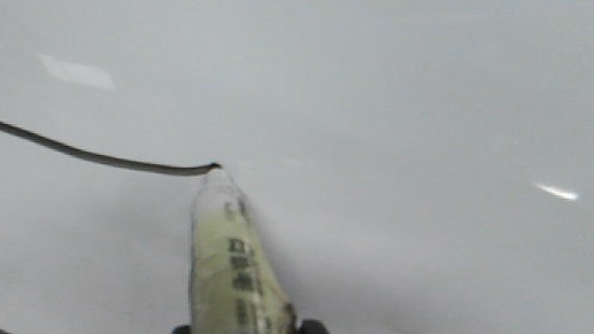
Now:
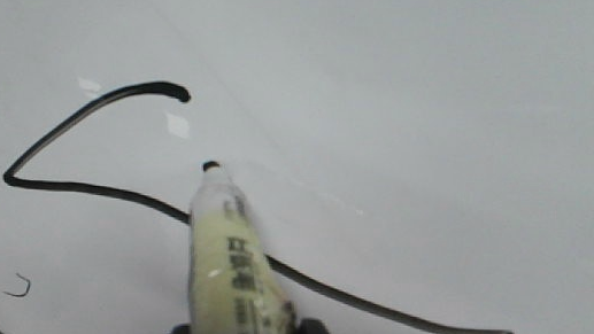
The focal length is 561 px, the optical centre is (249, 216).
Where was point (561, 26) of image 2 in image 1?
out of view
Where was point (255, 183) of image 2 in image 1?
[19, 74]
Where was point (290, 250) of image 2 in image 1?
[61, 131]
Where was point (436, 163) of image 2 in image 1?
[156, 29]
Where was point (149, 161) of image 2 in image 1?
out of view
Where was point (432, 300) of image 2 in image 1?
[178, 152]
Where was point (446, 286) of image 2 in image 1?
[186, 138]
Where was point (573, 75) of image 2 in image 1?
out of view
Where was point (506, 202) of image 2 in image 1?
[214, 55]
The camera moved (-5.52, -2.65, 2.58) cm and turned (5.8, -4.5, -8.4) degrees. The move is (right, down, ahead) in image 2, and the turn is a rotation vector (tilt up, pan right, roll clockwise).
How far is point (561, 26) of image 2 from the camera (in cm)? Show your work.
Same point in image 1: out of view, so can't triangulate
Depth ≈ 13.1 cm
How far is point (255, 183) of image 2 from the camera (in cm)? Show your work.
Same point in image 1: (19, 74)
Lens distortion: small
Corrected for the turn = (19, 74) rotated by (-5.8, 4.5, 8.4) degrees = (91, 109)
Parallax in x = 91 − 255 = -164 px
Pixels from centre = 91 − 249 = -158 px
Depth = (focal length × move right − pixels from centre × move ahead) ÷ parallax = (561 × (-5.52) − (-158) × 2.58) ÷ (-164) = (-3096.72 − (-407.64)) ÷ (-164) = -2689.08 ÷ (-164) = 16.4 cm
